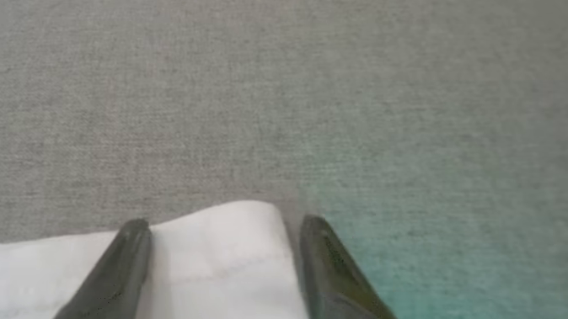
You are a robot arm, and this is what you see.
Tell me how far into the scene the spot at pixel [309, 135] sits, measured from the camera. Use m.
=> 0.117 metres
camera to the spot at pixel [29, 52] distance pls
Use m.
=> 0.133 metres
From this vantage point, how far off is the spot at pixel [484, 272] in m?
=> 0.096 metres
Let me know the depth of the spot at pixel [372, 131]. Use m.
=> 0.118 metres
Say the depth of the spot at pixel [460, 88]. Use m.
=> 0.126 metres
